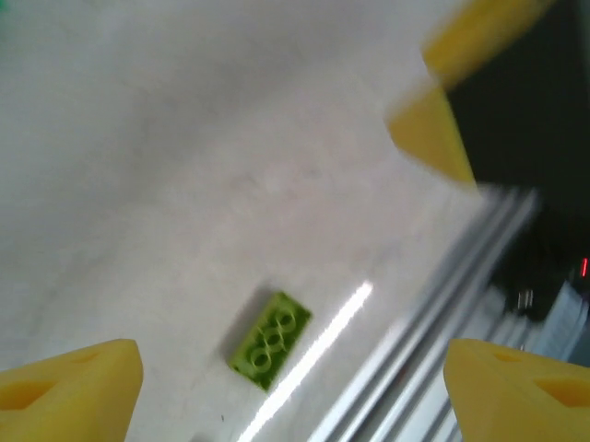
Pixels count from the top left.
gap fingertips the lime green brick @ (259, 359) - 171 mm
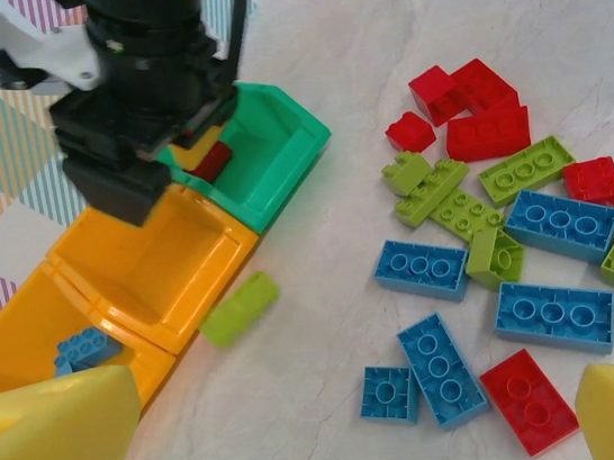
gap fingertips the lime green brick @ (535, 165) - 286 mm
